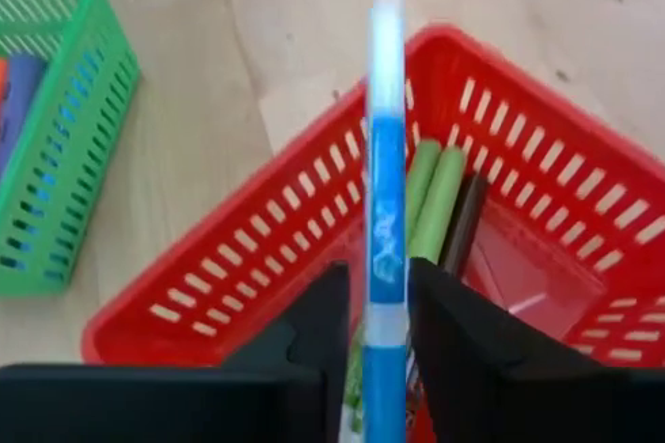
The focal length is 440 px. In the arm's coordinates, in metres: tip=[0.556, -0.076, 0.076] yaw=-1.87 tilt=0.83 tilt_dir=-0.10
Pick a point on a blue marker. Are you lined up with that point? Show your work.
Blue marker: pixel (384, 239)
Going straight down, the gripper lands at: (375, 274)
Gap right in the image ≈ 0.004 m
Gap up in the image ≈ 0.003 m
Image right, in the arm's axes = (cos(yaw), sin(yaw)) = (cos(-1.87), sin(-1.87)) = (-0.295, -0.956)
Image up, in the arm's axes = (-sin(yaw), cos(yaw)) = (0.956, -0.295)
Move = gap right * image right + gap up * image up = 0.004 * (-0.295, -0.956) + 0.003 * (0.956, -0.295) = (0.002, -0.005) m
Target = tip + move = (0.556, -0.076) + (0.002, -0.005) = (0.558, -0.081) m
Length of the move = sqrt(0.002^2 + (-0.005)^2) = 0.005 m
Lined up (within 0.02 m)? 0.005 < 0.02, so yes
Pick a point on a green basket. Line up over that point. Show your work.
Green basket: pixel (59, 158)
Going straight down, the gripper lands at: (375, 274)
Gap right in the image ≈ -0.125 m
Gap up in the image ≈ 0.060 m
Image right, in the arm's axes = (cos(yaw), sin(yaw)) = (cos(-1.87), sin(-1.87)) = (-0.295, -0.956)
Image up, in the arm's axes = (-sin(yaw), cos(yaw)) = (0.956, -0.295)
Move = gap right * image right + gap up * image up = -0.125 * (-0.295, -0.956) + 0.060 * (0.956, -0.295) = (0.094, 0.102) m
Target = tip + move = (0.556, -0.076) + (0.094, 0.102) = (0.650, 0.026) m
Length of the move = sqrt(0.094^2 + 0.102^2) = 0.139 m
Already lined up (within 0.02 m)? 0.139 >= 0.02, so no
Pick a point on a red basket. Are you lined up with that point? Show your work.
Red basket: pixel (574, 226)
Going straight down, the gripper lands at: (375, 274)
Gap right in the image ≈ 0.062 m
Gap up in the image ≈ 0.024 m
Image right, in the arm's axes = (cos(yaw), sin(yaw)) = (cos(-1.87), sin(-1.87)) = (-0.295, -0.956)
Image up, in the arm's axes = (-sin(yaw), cos(yaw)) = (0.956, -0.295)
Move = gap right * image right + gap up * image up = 0.062 * (-0.295, -0.956) + 0.024 * (0.956, -0.295) = (0.005, -0.066) m
Target = tip + move = (0.556, -0.076) + (0.005, -0.066) = (0.561, -0.142) m
Length of the move = sqrt(0.005^2 + (-0.066)^2) = 0.066 m
Lined up (within 0.02 m)? 0.066 >= 0.02, so no
